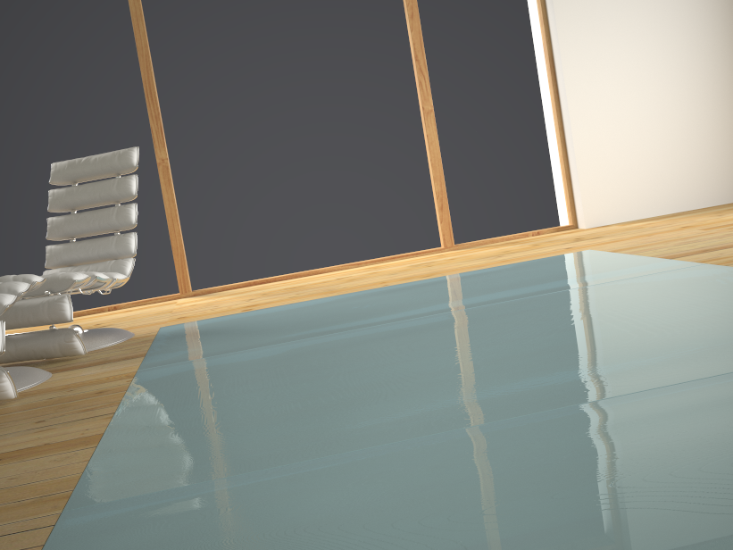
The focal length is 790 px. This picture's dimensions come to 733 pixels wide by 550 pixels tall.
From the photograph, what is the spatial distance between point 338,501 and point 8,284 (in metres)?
2.09

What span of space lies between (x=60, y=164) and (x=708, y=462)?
377cm

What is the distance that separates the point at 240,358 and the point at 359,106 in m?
2.95

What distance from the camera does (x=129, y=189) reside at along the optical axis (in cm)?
411

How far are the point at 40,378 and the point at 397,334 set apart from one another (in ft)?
4.76

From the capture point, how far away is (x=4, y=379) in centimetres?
278

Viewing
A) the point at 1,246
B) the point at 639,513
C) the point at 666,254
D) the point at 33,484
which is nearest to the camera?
the point at 639,513

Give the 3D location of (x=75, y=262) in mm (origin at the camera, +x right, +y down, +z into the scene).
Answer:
(-1543, -68, 4139)

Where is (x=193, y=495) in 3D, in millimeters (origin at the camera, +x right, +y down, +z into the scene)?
(-356, 453, 1636)

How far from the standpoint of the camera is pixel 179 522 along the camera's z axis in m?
1.51

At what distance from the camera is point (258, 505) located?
5.03ft

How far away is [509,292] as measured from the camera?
352cm

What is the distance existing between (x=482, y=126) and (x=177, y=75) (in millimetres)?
2172

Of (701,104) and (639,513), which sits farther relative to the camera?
(701,104)

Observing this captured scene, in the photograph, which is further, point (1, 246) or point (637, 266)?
point (1, 246)

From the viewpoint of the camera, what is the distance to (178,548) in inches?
54.9

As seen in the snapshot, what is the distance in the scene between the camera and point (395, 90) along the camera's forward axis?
5.53 meters

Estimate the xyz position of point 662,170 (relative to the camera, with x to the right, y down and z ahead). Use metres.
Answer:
(2.13, -0.75, 5.78)

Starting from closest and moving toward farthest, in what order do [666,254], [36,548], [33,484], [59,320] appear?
[36,548] < [33,484] < [59,320] < [666,254]

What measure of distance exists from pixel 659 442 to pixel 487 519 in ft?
1.40

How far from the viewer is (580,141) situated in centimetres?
565

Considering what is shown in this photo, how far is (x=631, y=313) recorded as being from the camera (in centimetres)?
270
